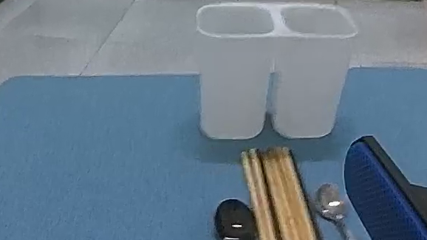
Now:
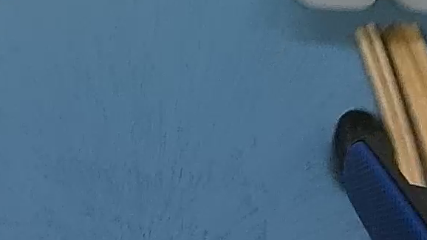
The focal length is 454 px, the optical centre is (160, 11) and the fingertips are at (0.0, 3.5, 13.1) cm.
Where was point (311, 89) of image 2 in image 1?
[205, 191]
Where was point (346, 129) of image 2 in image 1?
[223, 211]
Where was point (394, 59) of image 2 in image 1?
[265, 170]
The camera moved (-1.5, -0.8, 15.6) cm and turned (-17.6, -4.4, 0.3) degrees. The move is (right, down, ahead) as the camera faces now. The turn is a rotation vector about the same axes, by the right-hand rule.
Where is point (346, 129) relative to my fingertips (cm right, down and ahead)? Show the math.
In image 1: (223, 211)
Lens distortion: too large to triangulate
Estimated depth ≈ 20.4 cm
Right of the camera ≈ 9.1 cm
Down from the camera ≈ 5.8 cm
Offset = (right, down, depth) - fingertips = (9.1, 5.8, 20.4) - (0.0, 3.5, 13.1) = (9.1, 2.3, 7.3) cm
Is that point where the fingertips would close? no
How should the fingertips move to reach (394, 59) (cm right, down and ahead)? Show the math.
In image 1: (265, 170)
Lens distortion: too large to triangulate
Estimated depth ≈ 25.0 cm
Right of the camera ≈ 14.3 cm
Down from the camera ≈ 3.0 cm
Offset = (right, down, depth) - fingertips = (14.3, 3.0, 25.0) - (0.0, 3.5, 13.1) = (14.3, -0.5, 11.9) cm
Is that point where the fingertips would close? no
